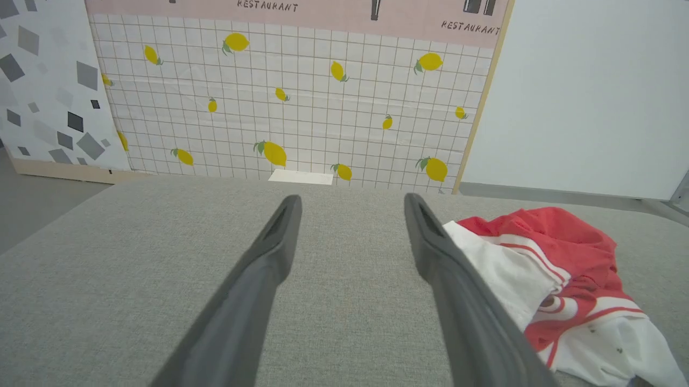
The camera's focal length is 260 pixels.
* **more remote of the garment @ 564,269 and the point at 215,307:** garment @ 564,269
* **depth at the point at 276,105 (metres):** 0.85
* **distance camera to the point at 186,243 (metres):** 0.29
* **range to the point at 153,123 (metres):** 0.89
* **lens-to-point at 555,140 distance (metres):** 1.06
